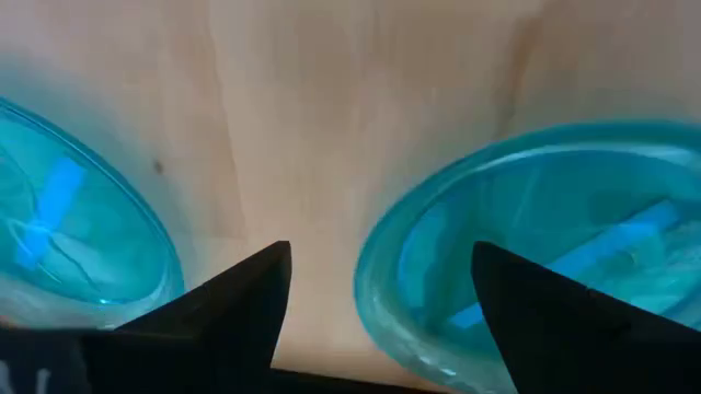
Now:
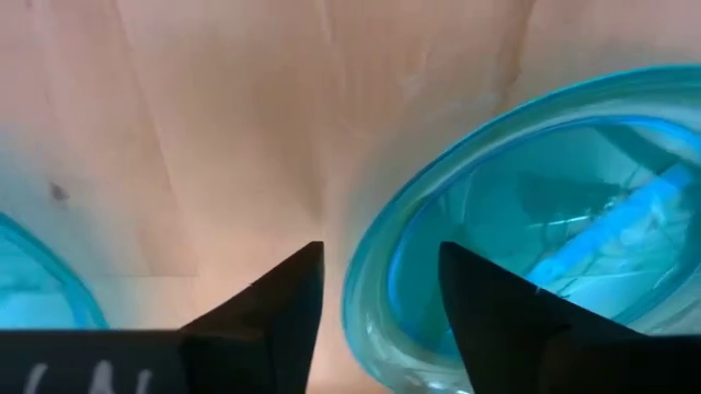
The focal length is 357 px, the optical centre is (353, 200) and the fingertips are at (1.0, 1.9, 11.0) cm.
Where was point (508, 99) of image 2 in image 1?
[507, 127]
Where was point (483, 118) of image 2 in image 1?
[484, 140]
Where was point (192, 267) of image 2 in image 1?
[242, 233]
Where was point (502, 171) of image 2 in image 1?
[499, 185]
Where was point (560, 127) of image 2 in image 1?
[559, 155]
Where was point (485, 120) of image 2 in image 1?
[487, 142]
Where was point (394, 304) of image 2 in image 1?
[402, 283]
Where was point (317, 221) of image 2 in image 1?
[343, 207]
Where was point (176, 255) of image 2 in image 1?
[234, 222]
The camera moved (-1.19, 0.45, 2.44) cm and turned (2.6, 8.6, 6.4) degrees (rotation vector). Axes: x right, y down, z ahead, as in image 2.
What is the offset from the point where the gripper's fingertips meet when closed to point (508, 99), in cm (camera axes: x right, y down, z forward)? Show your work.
In image 1: (507, 127)
Lens distortion: small
With the camera's turn undone = (507, 127) rotated by (-2.6, -8.6, -6.4) degrees = (438, 134)
Shift in x = 438 - 508 = -70 px
Pixels from centre = 438 - 353 = 85 px
Depth = (focal length * move right - pixels from centre * move ahead) / shift = (357 * (-1.19) - 85 * 2.44) / (-70) = (-424.83 - 207.4) / (-70) = -632.23 / (-70) = 9.0 cm
Right of the camera = (x - centre x) * depth / focal length = (508 - 353) * 9.0 / 357 = 3.9 cm
Down from the camera = (y - centre y) * depth / focal length = (99 - 200) * 9.0 / 357 = -2.5 cm
Offset = (right, down, depth) - fingertips = (3.9, -2.5, 9.0) - (1.0, 1.9, 11.0) = (2.9, -4.4, -2.0) cm
Would closing now pinch that exact spot? no
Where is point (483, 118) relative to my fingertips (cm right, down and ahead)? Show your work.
In image 1: (484, 140)
Lens distortion: small
With the camera's turn undone = (484, 140) rotated by (-2.6, -8.6, -6.4) degrees = (419, 148)
Shift in x = 419 - 483 = -64 px
Pixels from centre = 419 - 353 = 66 px
Depth = (focal length * move right - pixels from centre * move ahead) / shift = (357 * (-1.19) - 66 * 2.44) / (-64) = (-424.83 - 161.04) / (-64) = -585.87 / (-64) = 9.2 cm
Right of the camera = (x - centre x) * depth / focal length = (483 - 353) * 9.2 / 357 = 3.4 cm
Down from the camera = (y - centre y) * depth / focal length = (118 - 200) * 9.2 / 357 = -2.1 cm
Offset = (right, down, depth) - fingertips = (3.4, -2.1, 9.2) - (1.0, 1.9, 11.0) = (2.4, -4.0, -1.8) cm
Would closing now pinch that exact spot? no
